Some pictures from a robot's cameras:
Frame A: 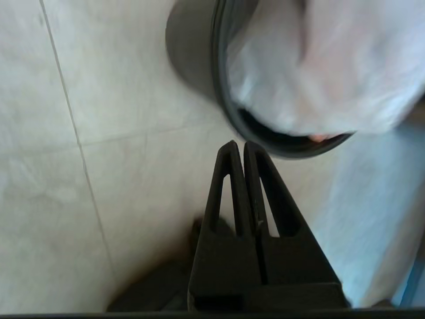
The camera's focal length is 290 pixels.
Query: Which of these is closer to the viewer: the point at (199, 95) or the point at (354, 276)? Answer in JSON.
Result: {"estimate": "point at (199, 95)"}
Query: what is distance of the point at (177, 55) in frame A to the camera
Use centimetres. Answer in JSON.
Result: {"estimate_cm": 48.9}
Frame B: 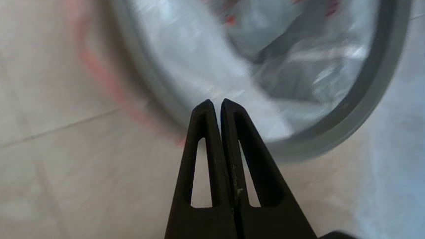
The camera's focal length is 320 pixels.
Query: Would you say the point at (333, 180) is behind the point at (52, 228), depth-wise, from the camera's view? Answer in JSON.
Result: {"estimate": true}
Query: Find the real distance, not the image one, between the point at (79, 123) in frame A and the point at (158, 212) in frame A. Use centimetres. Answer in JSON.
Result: {"estimate_cm": 24.1}
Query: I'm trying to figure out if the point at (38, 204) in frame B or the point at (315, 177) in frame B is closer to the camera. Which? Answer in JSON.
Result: {"estimate": "point at (38, 204) in frame B"}
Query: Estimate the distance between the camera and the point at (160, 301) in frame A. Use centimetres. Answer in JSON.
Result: {"estimate_cm": 47.4}
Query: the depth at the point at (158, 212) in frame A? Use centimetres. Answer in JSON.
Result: {"estimate_cm": 61.5}
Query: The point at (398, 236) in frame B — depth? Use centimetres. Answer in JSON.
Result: {"estimate_cm": 80.1}
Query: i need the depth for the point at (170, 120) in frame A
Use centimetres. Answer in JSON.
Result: {"estimate_cm": 55.3}
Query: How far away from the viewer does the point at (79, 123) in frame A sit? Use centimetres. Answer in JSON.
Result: {"estimate_cm": 49.2}
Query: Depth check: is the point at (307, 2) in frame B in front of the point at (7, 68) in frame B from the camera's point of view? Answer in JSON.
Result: {"estimate": true}
